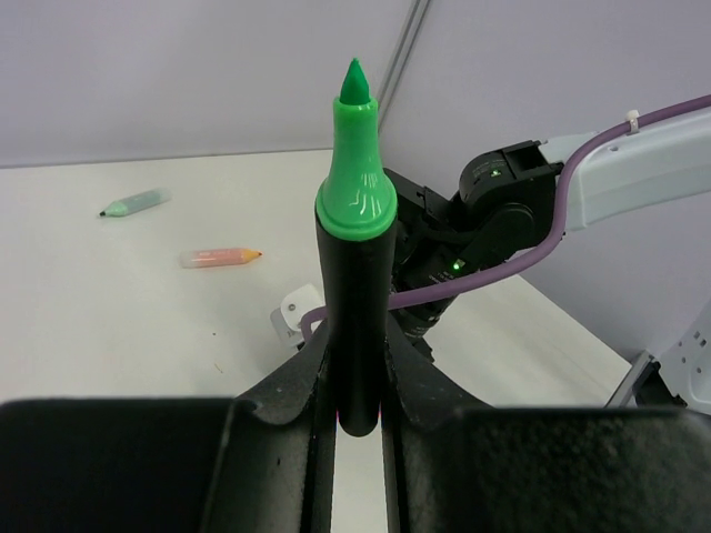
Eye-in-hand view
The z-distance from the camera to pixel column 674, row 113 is 0.293 meters.
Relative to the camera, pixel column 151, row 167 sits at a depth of 0.667 meters.
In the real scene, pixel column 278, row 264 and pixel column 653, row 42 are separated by 0.647 meters, point to point.
